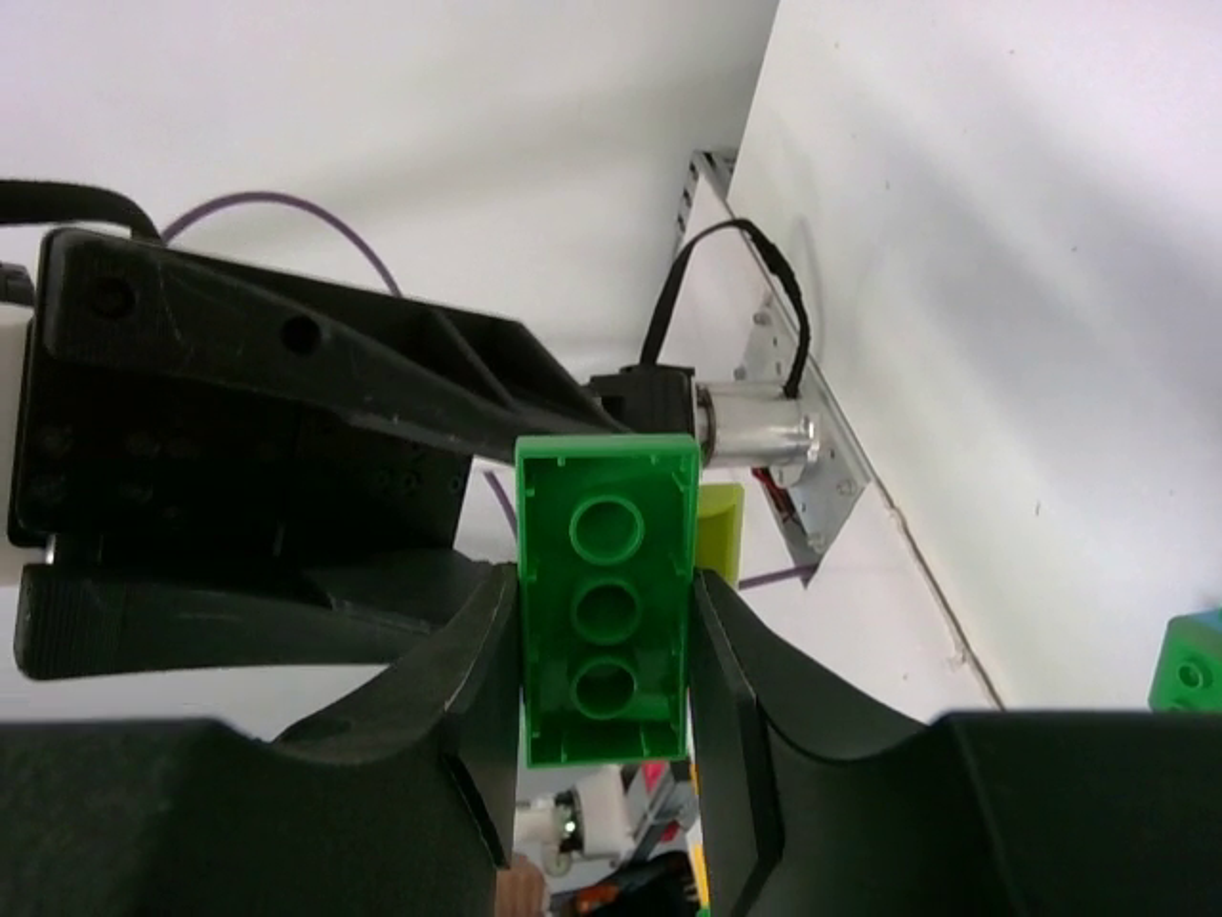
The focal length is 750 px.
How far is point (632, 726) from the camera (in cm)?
14.2
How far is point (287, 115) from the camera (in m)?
0.660
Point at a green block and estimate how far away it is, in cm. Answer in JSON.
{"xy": [604, 501], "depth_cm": 12.8}
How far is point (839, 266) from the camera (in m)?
0.515
